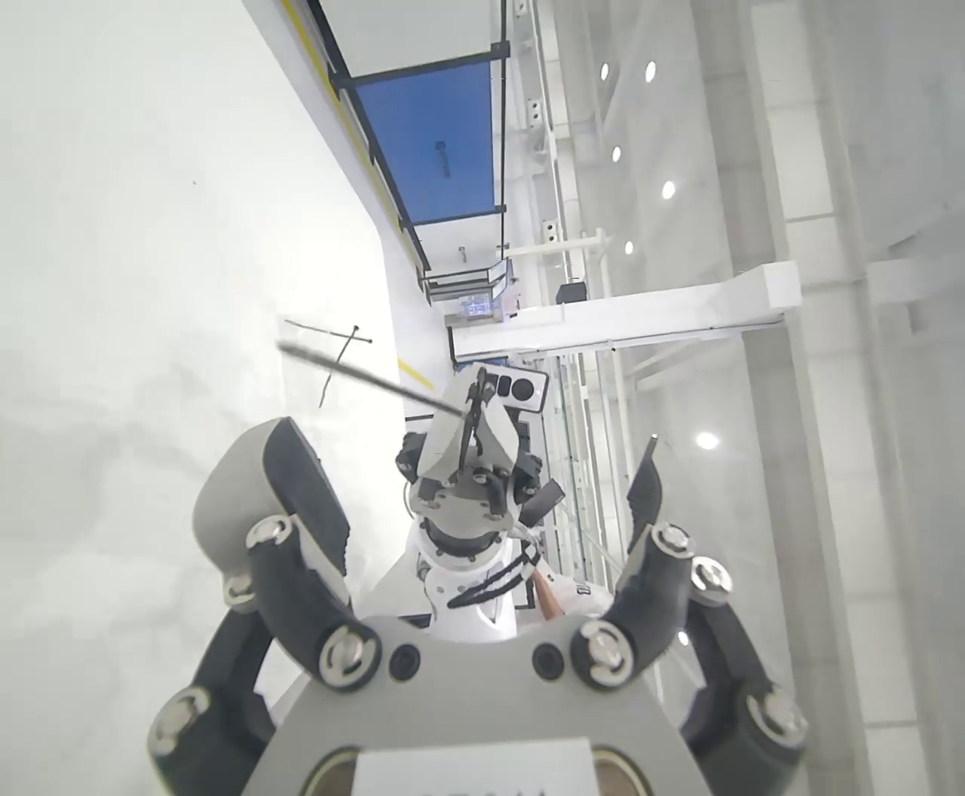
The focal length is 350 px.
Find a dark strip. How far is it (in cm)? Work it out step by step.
Pixel: (500, 50)
Edges: (338, 87), (509, 44)
Span in the image = √((509 − 338)² + (87 − 44)²) = 176 px
Actual span ≈ 90.6 cm
Depth = focal length × actual span ÷ span in the image = 350 × 90.6 ÷ 176 = 180.2 cm
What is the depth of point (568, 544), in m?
5.37
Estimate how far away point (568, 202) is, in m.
4.49
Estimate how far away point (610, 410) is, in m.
4.93
